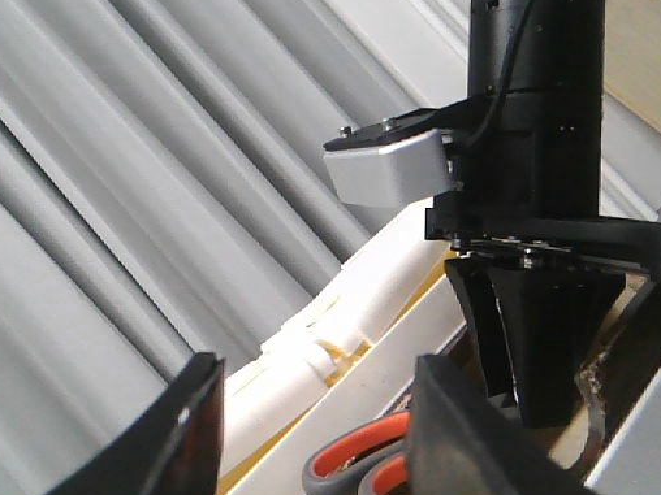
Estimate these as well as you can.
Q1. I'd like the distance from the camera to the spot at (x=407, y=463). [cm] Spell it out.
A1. Eleven centimetres.

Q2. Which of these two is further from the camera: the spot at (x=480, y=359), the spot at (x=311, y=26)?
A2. The spot at (x=311, y=26).

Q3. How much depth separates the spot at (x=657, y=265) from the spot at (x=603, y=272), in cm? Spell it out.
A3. Three centimetres.

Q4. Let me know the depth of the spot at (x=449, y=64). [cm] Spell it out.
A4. One hundred thirteen centimetres.

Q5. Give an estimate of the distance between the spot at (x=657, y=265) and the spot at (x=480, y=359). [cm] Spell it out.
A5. Nine centimetres.

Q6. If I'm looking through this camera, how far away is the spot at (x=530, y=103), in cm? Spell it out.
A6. Twenty-three centimetres.

